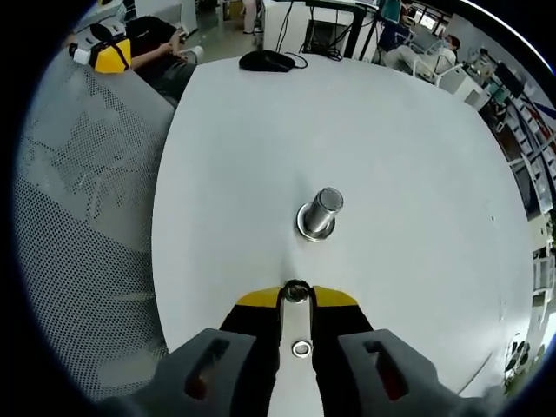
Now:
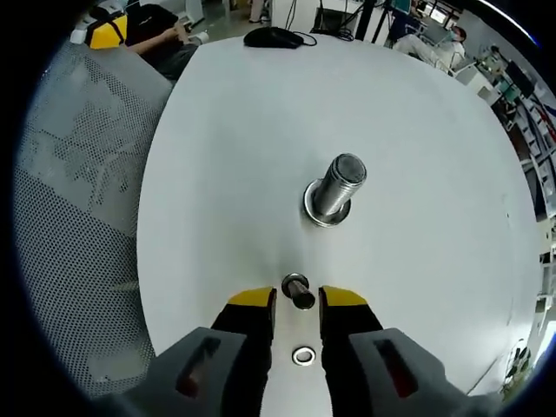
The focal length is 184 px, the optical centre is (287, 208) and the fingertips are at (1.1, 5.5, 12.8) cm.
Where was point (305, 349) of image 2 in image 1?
[303, 343]
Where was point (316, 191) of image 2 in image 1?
[307, 212]
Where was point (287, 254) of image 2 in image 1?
[283, 264]
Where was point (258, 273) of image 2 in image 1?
[260, 279]
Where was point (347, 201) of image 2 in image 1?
[332, 220]
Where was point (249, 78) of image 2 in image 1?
[245, 105]
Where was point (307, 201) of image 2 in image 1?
[299, 221]
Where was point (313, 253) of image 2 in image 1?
[305, 263]
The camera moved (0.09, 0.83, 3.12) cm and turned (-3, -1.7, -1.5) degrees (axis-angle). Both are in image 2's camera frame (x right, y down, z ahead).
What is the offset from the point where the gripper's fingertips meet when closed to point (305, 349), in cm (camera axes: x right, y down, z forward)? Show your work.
Match in image 1: (303, 343)
Lens distortion: noticeable, but triangulation still works here
With the camera's turn undone = (303, 343) rotated by (3, 1.7, 1.5) degrees = (305, 329)
Shift in y = 329 − 349 = -20 px
Pixels from centre = 329 − 208 = 121 px
Depth = (focal length × move down − pixels from centre × move ahead) / shift = (184 × 0.83 − 121 × 3.12) / (-20) = (152.72 − 377.52) / (-20) = -224.8 / (-20) = 11.2 cm
Right of the camera ≈ 1.4 cm
Down from the camera ≈ 11.0 cm
Offset = (right, down, depth) − fingertips = (1.4, 11.0, 11.2) − (1.1, 5.5, 12.8) = (0.3, 5.5, -1.6) cm
Between the fingers? no
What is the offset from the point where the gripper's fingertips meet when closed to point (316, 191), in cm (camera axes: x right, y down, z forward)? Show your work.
Match in image 1: (307, 212)
Lens distortion: small
With the camera's turn undone = (307, 212) rotated by (3, 1.7, 1.5) degrees = (313, 203)
Shift in y = 203 − 191 = 12 px
Pixels from centre = 203 − 208 = -5 px
Depth = (focal length × move down − pixels from centre × move ahead) / shift = (184 × 0.83 − (-5) × 3.12) / 12 = (152.72 − (-15.6)) / 12 = 168.32 / 12 = 14.0 cm
Right of the camera = (x − centre x) × depth / focal length = (316 − 287) × 14.0 / 184 = 2.2 cm
Down from the camera = (y − centre y) × depth / focal length = (191 − 208) × 14.0 / 184 = -1.3 cm
Offset = (right, down, depth) − fingertips = (2.2, -1.3, 14.0) − (1.1, 5.5, 12.8) = (1.1, -6.8, 1.2) cm
Between the fingers? no
